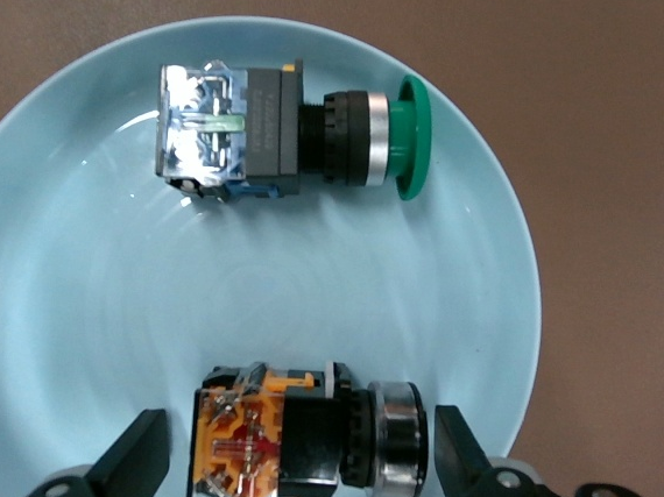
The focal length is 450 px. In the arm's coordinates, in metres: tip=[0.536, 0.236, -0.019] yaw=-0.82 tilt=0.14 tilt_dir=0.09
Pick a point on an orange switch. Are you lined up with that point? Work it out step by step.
Orange switch: at (289, 445)
Spot straight below the gripper: (303, 416)
Error right in the image ≈ -0.004 m
Error up in the image ≈ 0.004 m
Image right, in the arm's axes = (cos(yaw), sin(yaw)) = (cos(-0.82), sin(-0.82)) = (0.682, -0.731)
Image up, in the arm's axes = (-sin(yaw), cos(yaw)) = (0.731, 0.682)
Move = error right × image right + error up × image up = -0.004 × (0.682, -0.731) + 0.004 × (0.731, 0.682) = (0.000, 0.006) m
Goal = tip + move = (0.536, 0.236) + (0.000, 0.006) = (0.536, 0.242) m
Distance to move = √(0.000² + 0.006²) = 0.006 m
Lined up (within 0.02 m)? 0.006 < 0.02, so yes
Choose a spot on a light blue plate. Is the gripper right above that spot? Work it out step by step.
Light blue plate: at (61, 311)
Spot straight below the gripper: (303, 416)
Error right in the image ≈ -0.079 m
Error up in the image ≈ 0.041 m
Image right, in the arm's axes = (cos(yaw), sin(yaw)) = (cos(-0.82), sin(-0.82)) = (0.682, -0.731)
Image up, in the arm's axes = (-sin(yaw), cos(yaw)) = (0.731, 0.682)
Move = error right × image right + error up × image up = -0.079 × (0.682, -0.731) + 0.041 × (0.731, 0.682) = (-0.024, 0.086) m
Goal = tip + move = (0.536, 0.236) + (-0.024, 0.086) = (0.512, 0.322) m
Distance to move = √((-0.024)² + 0.086²) = 0.089 m
Lined up (within 0.02 m)? 0.089 ≥ 0.02, so no
